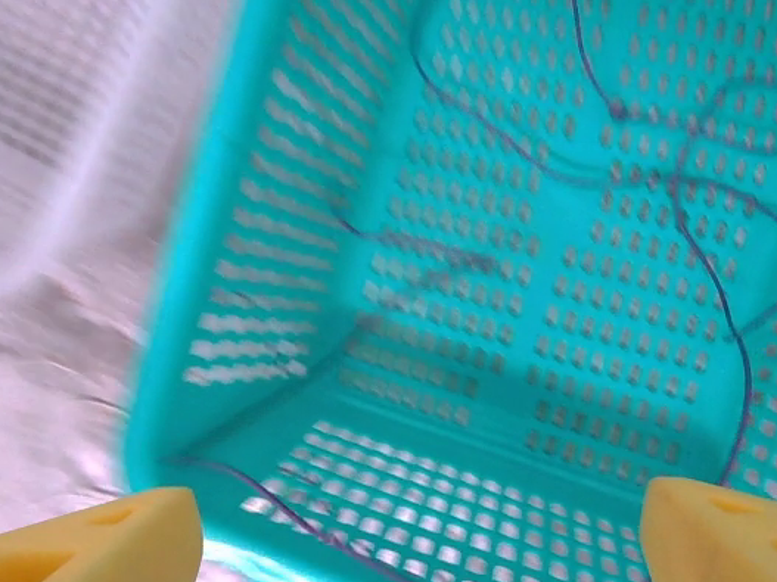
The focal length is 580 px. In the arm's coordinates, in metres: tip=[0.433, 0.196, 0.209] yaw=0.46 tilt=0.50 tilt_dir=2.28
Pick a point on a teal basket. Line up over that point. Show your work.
Teal basket: pixel (479, 439)
Going straight down, the gripper lands at: (471, 381)
Offset right in the picture: about 0.003 m
Offset up in the picture: about -0.030 m
Picture right, in the arm's axes = (cos(yaw), sin(yaw)) = (cos(0.46), sin(0.46)) = (0.896, 0.444)
Picture up, in the arm's axes = (-sin(yaw), cos(yaw)) = (-0.444, 0.896)
Move = offset right * picture right + offset up * picture up = 0.003 * (0.896, 0.444) + (-0.030) * (-0.444, 0.896) = (0.016, -0.026) m
New position = tip + move = (0.433, 0.196) + (0.016, -0.026) = (0.449, 0.170) m
Length of the move = sqrt(0.016^2 + (-0.026)^2) = 0.031 m
Lined up already (within 0.02 m)? 0.031 >= 0.02, so no
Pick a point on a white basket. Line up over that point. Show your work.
White basket: pixel (80, 41)
Going straight down, the gripper lands at: (471, 381)
Offset right in the picture: about -0.213 m
Offset up in the picture: about 0.189 m
Picture right, in the arm's axes = (cos(yaw), sin(yaw)) = (cos(0.46), sin(0.46)) = (0.896, 0.444)
Picture up, in the arm's axes = (-sin(yaw), cos(yaw)) = (-0.444, 0.896)
Move = offset right * picture right + offset up * picture up = -0.213 * (0.896, 0.444) + 0.189 * (-0.444, 0.896) = (-0.275, 0.075) m
New position = tip + move = (0.433, 0.196) + (-0.275, 0.075) = (0.158, 0.271) m
Length of the move = sqrt((-0.275)^2 + 0.075^2) = 0.285 m
Lined up already (within 0.02 m)? 0.285 >= 0.02, so no
